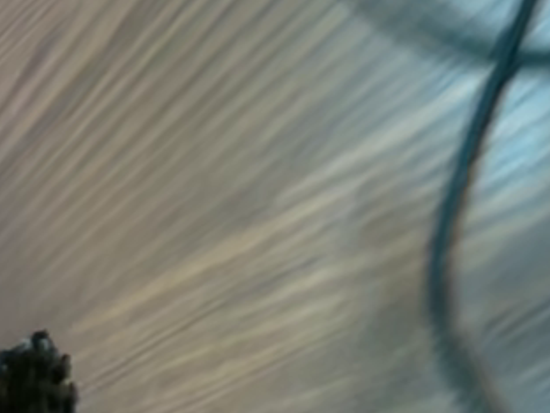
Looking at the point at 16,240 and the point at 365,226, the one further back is the point at 16,240.
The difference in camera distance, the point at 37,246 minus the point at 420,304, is 8.9cm.
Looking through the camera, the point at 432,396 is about 20.0cm away.
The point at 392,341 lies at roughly 20.5cm from the camera.
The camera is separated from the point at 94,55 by 25.9cm.
